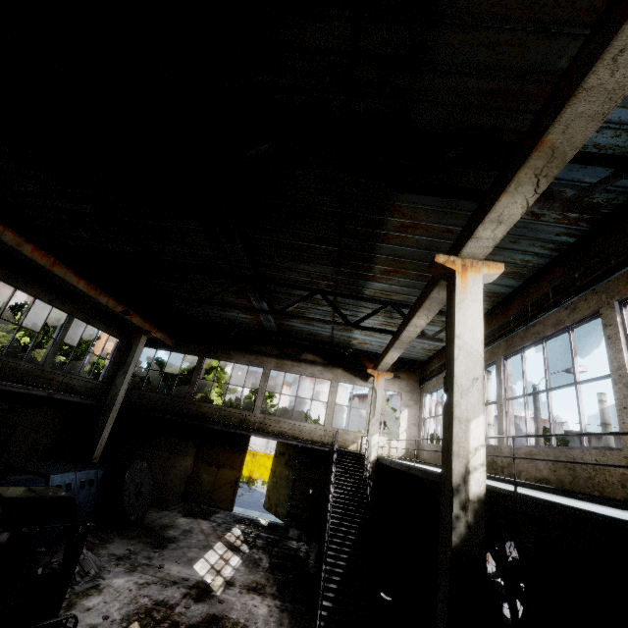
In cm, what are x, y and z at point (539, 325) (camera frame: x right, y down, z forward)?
(579, 29, 808)

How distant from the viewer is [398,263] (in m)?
9.59

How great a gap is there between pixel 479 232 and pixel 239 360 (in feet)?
53.0

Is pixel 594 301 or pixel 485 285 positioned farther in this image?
pixel 485 285

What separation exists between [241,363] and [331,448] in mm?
7446

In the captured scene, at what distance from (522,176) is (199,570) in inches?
491

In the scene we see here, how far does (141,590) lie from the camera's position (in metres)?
7.81

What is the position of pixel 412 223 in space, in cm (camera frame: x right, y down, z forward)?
(247, -227, 786)

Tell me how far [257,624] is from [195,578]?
2549 millimetres

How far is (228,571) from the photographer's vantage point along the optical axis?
970 centimetres

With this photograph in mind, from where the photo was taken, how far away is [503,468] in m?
8.62

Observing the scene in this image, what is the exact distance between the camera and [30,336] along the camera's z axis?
19.3 m

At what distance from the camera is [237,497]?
21953 millimetres

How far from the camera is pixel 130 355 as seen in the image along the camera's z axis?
51.8 ft

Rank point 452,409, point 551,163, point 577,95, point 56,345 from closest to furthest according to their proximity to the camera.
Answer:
point 577,95, point 551,163, point 452,409, point 56,345

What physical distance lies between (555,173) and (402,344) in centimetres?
762

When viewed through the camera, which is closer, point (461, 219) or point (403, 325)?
point (461, 219)

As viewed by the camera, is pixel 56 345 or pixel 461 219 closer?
pixel 461 219

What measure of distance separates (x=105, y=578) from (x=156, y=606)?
183 centimetres

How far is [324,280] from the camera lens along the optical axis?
456 inches

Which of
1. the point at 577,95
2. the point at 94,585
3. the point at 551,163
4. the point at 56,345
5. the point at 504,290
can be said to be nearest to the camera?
the point at 577,95

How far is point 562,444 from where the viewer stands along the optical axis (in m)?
37.9

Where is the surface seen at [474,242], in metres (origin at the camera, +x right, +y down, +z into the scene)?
(2.77, -1.23, 5.43)
